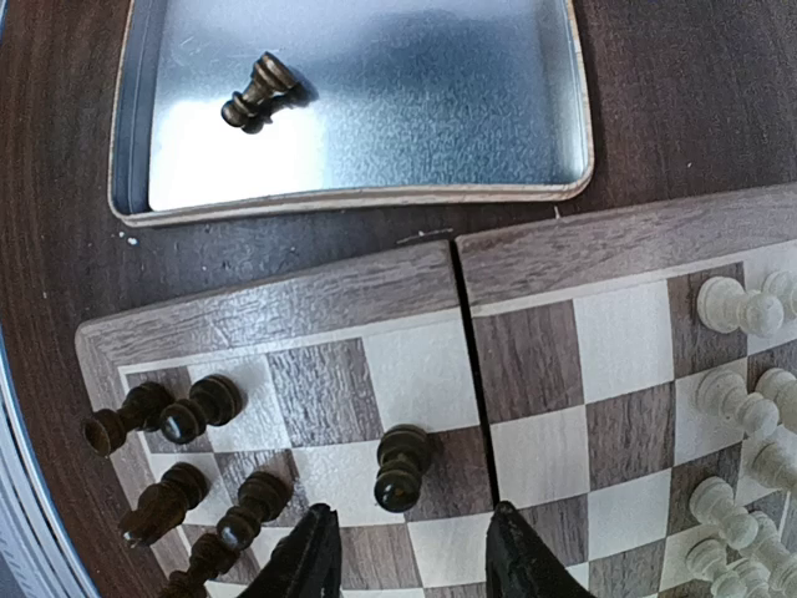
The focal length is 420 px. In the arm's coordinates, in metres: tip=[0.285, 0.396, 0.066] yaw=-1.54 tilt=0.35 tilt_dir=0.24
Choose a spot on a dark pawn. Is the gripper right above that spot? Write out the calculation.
Dark pawn: at (405, 449)
Going straight down, the gripper lands at: (412, 517)
Error right in the image ~ -0.002 m
Error up in the image ~ 0.014 m
Image right, in the arm's axes = (cos(yaw), sin(yaw)) = (cos(-1.54), sin(-1.54)) = (0.031, -1.000)
Image up, in the arm's axes = (-sin(yaw), cos(yaw)) = (1.000, 0.031)
Move = error right * image right + error up * image up = -0.002 * (0.031, -1.000) + 0.014 * (1.000, 0.031) = (0.014, 0.002) m
New position = tip + move = (0.285, 0.396) + (0.014, 0.002) = (0.299, 0.398) m
Distance to move = sqrt(0.014**2 + 0.002**2) = 0.014 m
Lined up (within 0.02 m)? 0.014 < 0.02, so yes
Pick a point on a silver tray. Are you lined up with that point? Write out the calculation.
Silver tray: at (441, 100)
Going straight down, the gripper lands at: (412, 517)
Error right in the image ~ 0.010 m
Error up in the image ~ 0.115 m
Image right, in the arm's axes = (cos(yaw), sin(yaw)) = (cos(-1.54), sin(-1.54)) = (0.031, -1.000)
Image up, in the arm's axes = (-sin(yaw), cos(yaw)) = (1.000, 0.031)
Move = error right * image right + error up * image up = 0.010 * (0.031, -1.000) + 0.115 * (1.000, 0.031) = (0.115, -0.006) m
New position = tip + move = (0.285, 0.396) + (0.115, -0.006) = (0.400, 0.390) m
Distance to move = sqrt(0.115**2 + (-0.006)**2) = 0.115 m
Lined up (within 0.02 m)? 0.115 >= 0.02, so no
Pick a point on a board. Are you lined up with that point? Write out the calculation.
Board: at (344, 351)
Going straight down, the gripper lands at: (412, 517)
Error right in the image ~ -0.019 m
Error up in the image ~ 0.038 m
Image right, in the arm's axes = (cos(yaw), sin(yaw)) = (cos(-1.54), sin(-1.54)) = (0.031, -1.000)
Image up, in the arm's axes = (-sin(yaw), cos(yaw)) = (1.000, 0.031)
Move = error right * image right + error up * image up = -0.019 * (0.031, -1.000) + 0.038 * (1.000, 0.031) = (0.037, 0.020) m
New position = tip + move = (0.285, 0.396) + (0.037, 0.020) = (0.322, 0.416) m
Distance to move = sqrt(0.037**2 + 0.020**2) = 0.042 m
Lined up (within 0.02 m)? 0.042 >= 0.02, so no
